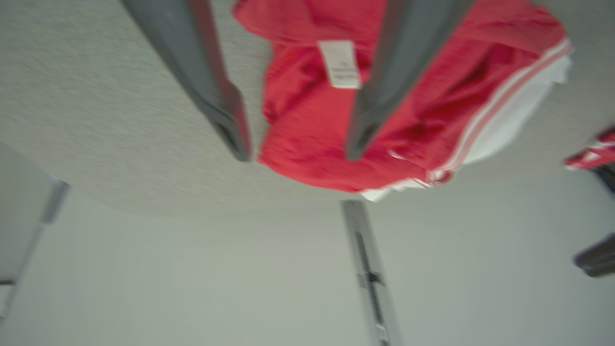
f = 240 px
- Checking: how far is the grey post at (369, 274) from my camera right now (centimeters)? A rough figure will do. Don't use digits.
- sixty-six centimetres
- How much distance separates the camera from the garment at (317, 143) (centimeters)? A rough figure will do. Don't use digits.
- twenty-five centimetres
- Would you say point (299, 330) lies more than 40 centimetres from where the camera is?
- yes
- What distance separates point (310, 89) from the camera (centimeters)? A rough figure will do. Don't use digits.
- twenty centimetres
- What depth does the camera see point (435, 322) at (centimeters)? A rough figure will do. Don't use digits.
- sixty centimetres
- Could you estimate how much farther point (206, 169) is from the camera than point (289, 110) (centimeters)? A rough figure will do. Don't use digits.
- eleven centimetres
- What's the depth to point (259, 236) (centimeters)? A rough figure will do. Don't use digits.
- seventy centimetres
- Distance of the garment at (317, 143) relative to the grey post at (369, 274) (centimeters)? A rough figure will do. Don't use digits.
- fifty-five centimetres
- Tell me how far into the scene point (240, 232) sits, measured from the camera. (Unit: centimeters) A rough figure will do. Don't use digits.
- seventy centimetres
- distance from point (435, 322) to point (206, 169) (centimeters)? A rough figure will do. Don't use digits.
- sixty-seven centimetres
